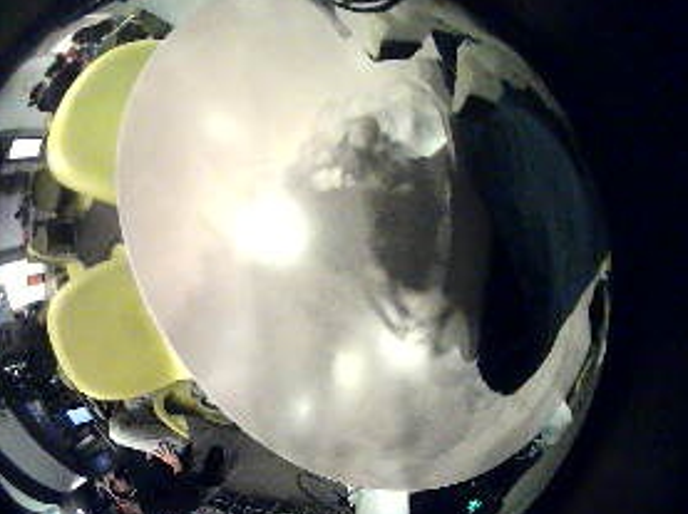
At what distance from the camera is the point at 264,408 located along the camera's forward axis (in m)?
0.106

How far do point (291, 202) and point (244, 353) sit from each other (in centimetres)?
10.3

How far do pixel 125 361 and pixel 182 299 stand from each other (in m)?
0.616

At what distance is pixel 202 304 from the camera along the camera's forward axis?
0.325 feet

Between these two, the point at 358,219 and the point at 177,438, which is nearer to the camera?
the point at 358,219

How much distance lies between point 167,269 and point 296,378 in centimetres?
12.6

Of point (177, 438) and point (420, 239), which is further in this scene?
point (177, 438)

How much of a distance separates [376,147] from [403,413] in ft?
0.549

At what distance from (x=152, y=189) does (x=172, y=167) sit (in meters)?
0.028

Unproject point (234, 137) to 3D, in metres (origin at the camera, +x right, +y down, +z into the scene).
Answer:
(-0.060, -0.077, 0.092)

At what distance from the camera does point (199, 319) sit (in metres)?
0.100

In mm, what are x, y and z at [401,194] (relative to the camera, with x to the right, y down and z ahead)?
(31, -32, 99)

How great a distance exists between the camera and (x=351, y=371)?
104 mm

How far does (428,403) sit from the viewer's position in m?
0.107

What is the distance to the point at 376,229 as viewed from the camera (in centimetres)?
9.9

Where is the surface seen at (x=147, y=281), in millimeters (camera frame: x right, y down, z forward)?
(-159, 16, 96)

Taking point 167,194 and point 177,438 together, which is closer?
point 167,194

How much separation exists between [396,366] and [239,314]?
103mm

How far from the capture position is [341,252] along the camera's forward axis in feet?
0.323

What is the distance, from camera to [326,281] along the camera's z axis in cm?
10.0

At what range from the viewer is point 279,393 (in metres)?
0.105
